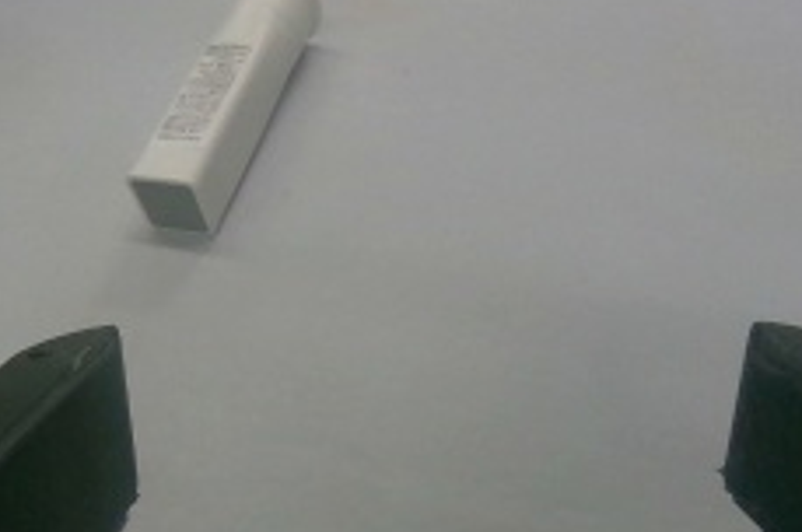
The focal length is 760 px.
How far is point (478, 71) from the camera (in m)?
0.229
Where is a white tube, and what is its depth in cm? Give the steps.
Position in the image: (222, 99)
Endpoints: (188, 79), (272, 122)
Apparent size = sqrt((272 - 188)^2 + (122 - 79)^2) = 94 px
Physical size: about 2.5 cm
Distance from the camera = focal length * physical size / apparent size = 760 * 2.5 / 94 = 20.2 cm
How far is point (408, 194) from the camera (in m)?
0.202
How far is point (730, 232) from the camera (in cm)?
18.4
